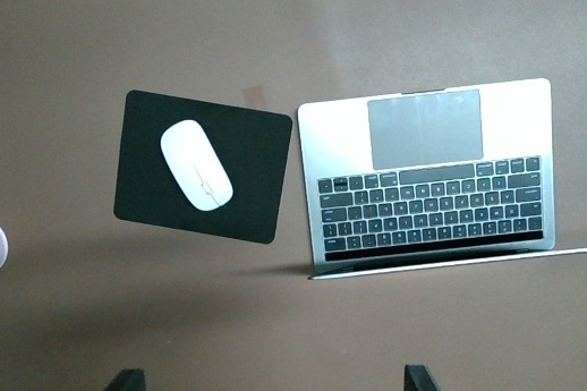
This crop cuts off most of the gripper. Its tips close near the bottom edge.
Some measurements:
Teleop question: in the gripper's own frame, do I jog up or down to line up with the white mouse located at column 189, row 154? up
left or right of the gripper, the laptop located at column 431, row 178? right
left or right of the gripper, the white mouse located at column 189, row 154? left
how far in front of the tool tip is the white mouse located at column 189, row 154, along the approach 36.8 cm
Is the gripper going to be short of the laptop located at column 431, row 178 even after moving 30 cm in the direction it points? yes
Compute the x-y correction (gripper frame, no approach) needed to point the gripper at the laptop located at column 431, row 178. right: 16.4 cm, then up: 6.9 cm
